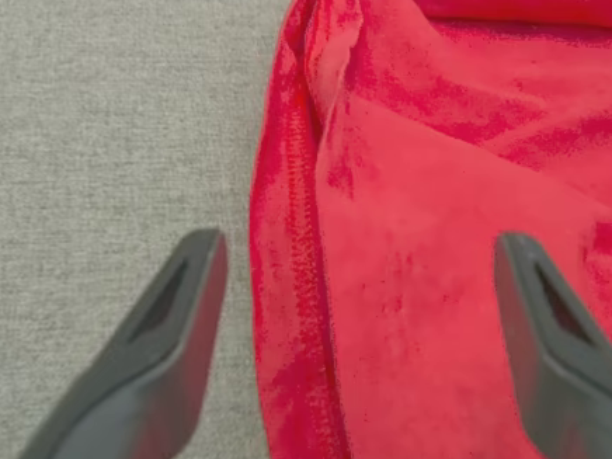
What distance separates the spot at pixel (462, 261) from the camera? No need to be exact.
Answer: 7 in
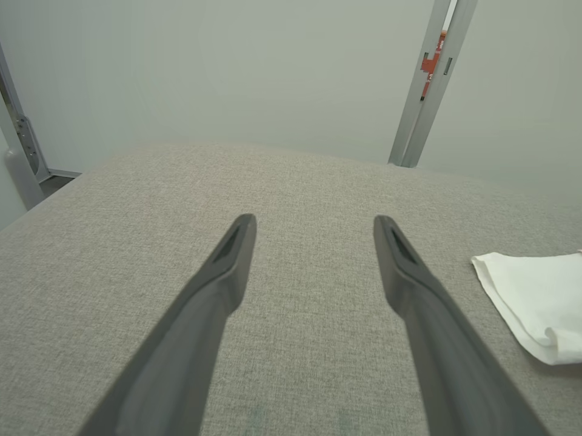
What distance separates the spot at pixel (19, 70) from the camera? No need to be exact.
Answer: 28 in
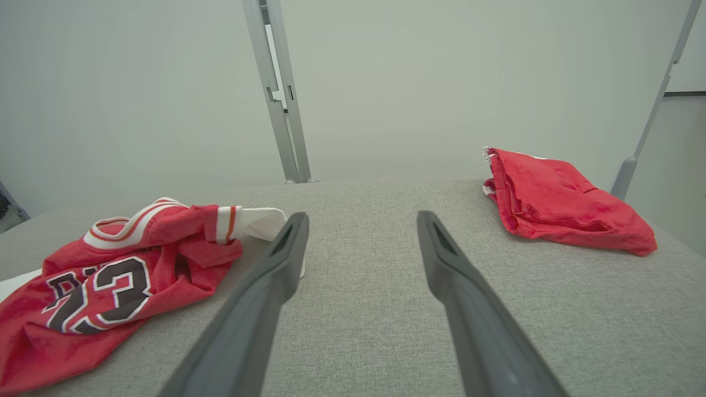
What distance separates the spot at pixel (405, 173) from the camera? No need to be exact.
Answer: 31 in
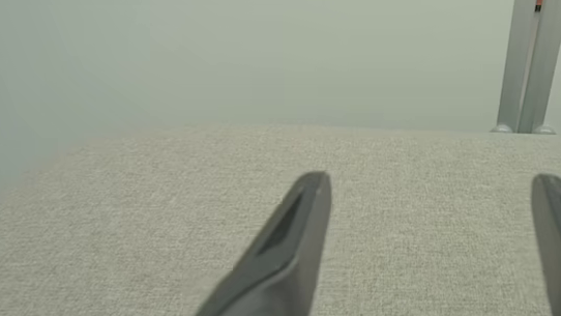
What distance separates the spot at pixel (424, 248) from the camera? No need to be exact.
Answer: 12 in
